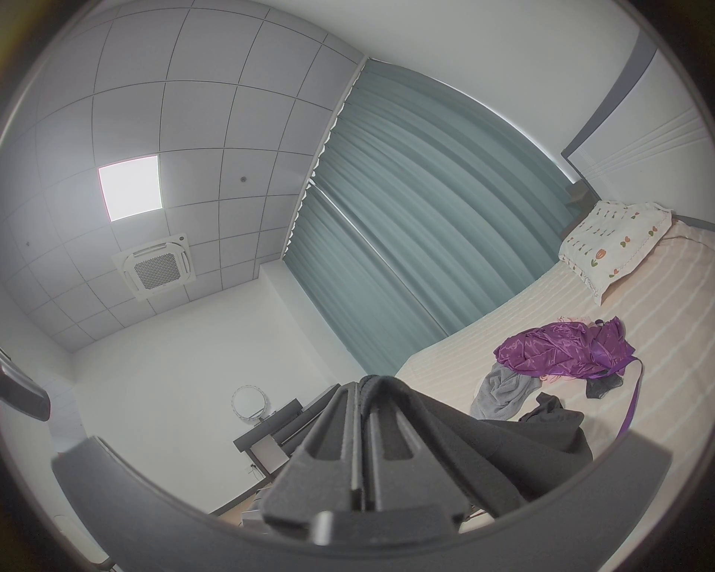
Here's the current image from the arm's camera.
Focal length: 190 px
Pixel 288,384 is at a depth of 2.64 m.
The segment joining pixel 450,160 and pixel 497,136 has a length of 0.44 m.
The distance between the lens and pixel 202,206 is 1.66 m.
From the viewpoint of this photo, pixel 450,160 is 1.33 m away.
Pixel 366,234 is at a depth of 2.12 m.
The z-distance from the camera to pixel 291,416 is 2.15 m.
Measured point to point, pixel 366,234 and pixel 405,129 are 1.15 m apart.
